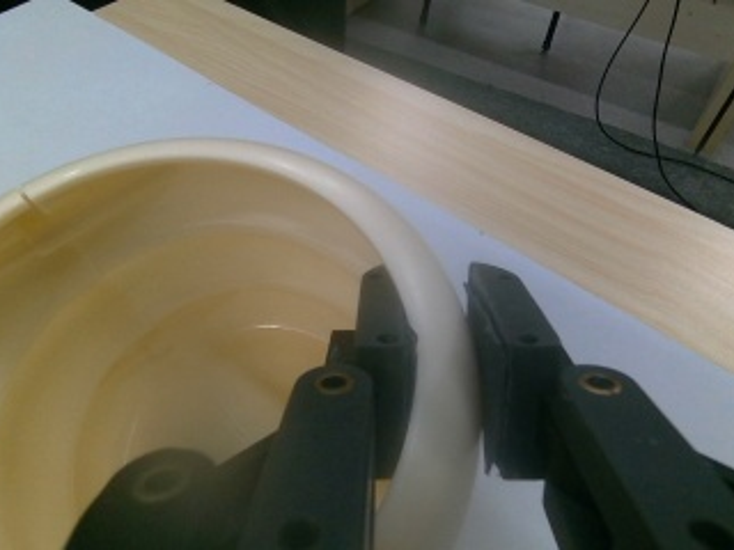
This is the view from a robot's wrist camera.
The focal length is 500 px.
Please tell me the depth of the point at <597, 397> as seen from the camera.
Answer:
approx. 6.5 centimeters
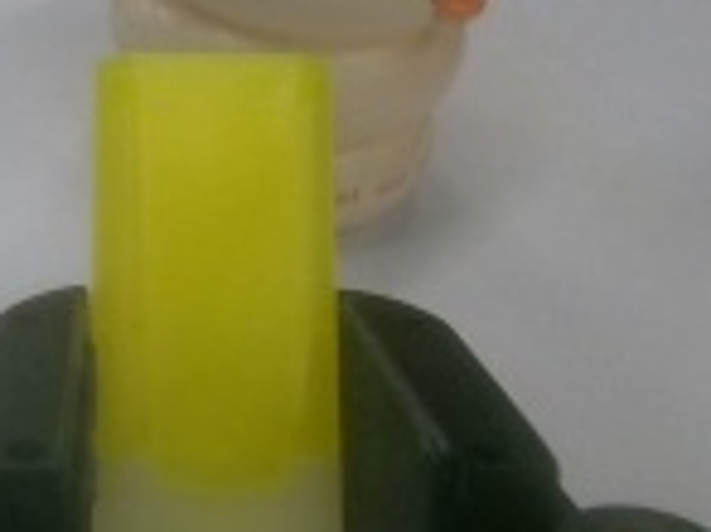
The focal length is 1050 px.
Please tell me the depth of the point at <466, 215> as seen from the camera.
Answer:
approx. 34.6 centimeters
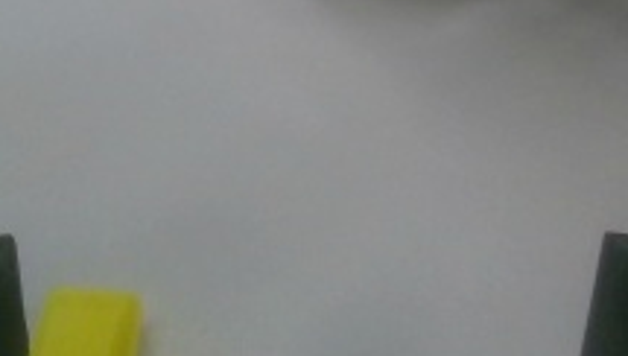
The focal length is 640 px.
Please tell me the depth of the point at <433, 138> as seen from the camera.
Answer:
approx. 23.5 centimeters
